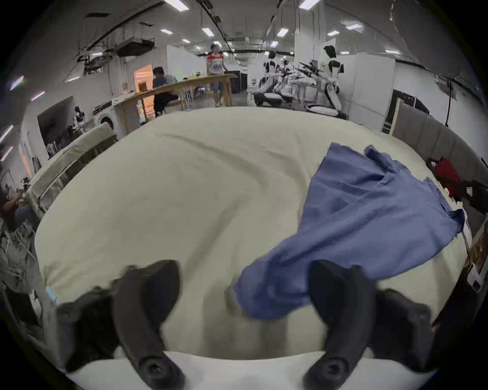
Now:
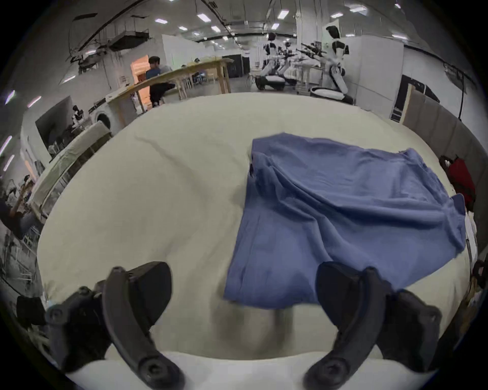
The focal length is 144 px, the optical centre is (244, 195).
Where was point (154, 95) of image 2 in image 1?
[157, 105]
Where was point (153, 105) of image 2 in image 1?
[156, 114]
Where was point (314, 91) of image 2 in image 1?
[310, 108]
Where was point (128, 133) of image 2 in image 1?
[143, 127]
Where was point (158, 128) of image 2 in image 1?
[183, 121]
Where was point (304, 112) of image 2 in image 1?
[321, 119]
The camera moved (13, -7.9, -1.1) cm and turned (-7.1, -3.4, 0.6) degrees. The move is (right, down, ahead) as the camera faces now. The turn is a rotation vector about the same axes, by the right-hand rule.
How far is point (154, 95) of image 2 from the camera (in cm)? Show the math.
Match in image 1: (157, 105)
Lens distortion: too large to triangulate
Estimated depth ≈ 182.2 cm
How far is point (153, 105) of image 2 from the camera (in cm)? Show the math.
Match in image 1: (156, 114)
Lens distortion: too large to triangulate
Estimated depth ≈ 192.7 cm
